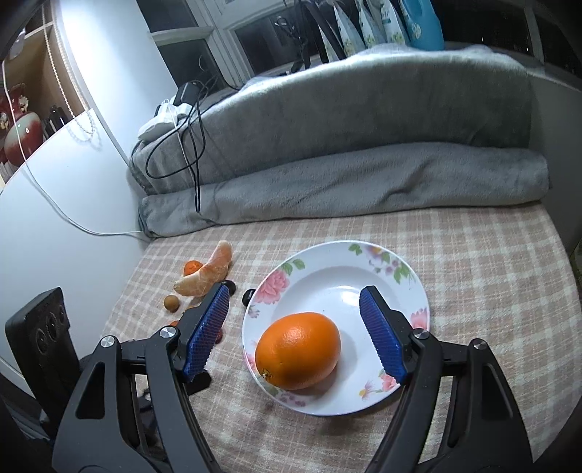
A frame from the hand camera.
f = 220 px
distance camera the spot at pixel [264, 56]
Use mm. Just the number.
862
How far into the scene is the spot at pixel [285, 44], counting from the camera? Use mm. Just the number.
795
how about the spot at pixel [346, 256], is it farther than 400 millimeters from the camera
no
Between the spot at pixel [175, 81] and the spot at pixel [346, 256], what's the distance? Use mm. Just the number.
766
